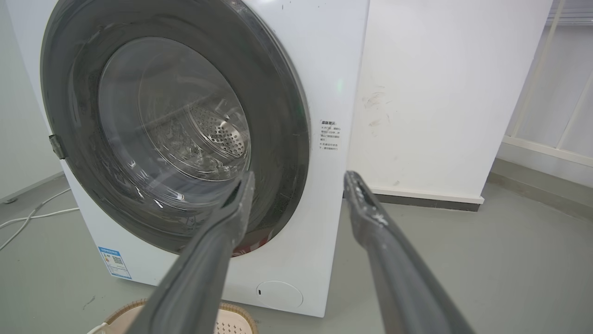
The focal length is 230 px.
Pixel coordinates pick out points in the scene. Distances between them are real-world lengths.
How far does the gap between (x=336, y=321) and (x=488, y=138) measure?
0.880m

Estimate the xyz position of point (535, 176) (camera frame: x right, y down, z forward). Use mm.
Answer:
(1263, 69, 1137)

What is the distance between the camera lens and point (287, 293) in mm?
567

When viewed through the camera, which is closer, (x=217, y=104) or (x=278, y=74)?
(x=278, y=74)

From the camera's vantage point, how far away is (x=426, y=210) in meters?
1.045

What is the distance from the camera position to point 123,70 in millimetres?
397

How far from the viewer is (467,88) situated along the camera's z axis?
82.1cm

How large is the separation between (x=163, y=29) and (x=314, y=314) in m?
0.688

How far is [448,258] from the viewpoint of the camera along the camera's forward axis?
792 millimetres

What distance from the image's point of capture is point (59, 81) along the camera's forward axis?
375mm

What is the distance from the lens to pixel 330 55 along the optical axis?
0.320 meters

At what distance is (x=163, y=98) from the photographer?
439 millimetres

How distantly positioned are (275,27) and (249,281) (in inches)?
21.79

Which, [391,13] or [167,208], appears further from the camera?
[391,13]

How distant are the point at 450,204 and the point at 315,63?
1.038 m

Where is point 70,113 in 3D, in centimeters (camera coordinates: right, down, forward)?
(-41.1, -9.2, 40.5)

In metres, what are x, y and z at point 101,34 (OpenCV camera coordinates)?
(-0.296, -0.199, 0.339)

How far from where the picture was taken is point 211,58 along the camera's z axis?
0.326 metres

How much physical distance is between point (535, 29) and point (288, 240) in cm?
102.7

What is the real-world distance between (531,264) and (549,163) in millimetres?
690

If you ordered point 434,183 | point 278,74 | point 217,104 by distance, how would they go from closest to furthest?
point 278,74 → point 217,104 → point 434,183

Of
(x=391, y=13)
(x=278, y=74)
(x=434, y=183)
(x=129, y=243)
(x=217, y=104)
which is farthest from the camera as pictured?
(x=434, y=183)

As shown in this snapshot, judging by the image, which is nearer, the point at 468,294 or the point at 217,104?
the point at 217,104
